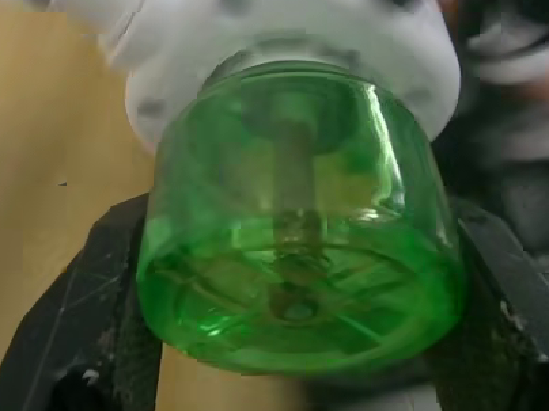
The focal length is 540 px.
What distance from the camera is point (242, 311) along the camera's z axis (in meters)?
0.07

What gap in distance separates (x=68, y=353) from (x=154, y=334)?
16 mm

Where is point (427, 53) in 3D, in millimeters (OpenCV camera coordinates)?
(24, -25, 87)

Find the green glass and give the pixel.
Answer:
(296, 232)

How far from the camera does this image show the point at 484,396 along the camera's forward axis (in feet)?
0.22

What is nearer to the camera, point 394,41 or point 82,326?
point 82,326

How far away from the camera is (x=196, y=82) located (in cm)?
8.8

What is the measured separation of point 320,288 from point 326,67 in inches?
1.14

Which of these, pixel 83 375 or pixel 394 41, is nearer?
pixel 83 375

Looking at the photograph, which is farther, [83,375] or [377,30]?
[377,30]

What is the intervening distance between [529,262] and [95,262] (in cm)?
5.6

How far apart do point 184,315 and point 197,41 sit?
0.04 meters

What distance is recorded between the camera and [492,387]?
0.07 m

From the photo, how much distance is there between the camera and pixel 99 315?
62 millimetres

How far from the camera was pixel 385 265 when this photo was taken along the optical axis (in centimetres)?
6.5

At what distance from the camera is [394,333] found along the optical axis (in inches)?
2.89

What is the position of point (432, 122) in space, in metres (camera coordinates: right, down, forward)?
(0.027, -0.015, 0.094)

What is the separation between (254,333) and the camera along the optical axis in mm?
73
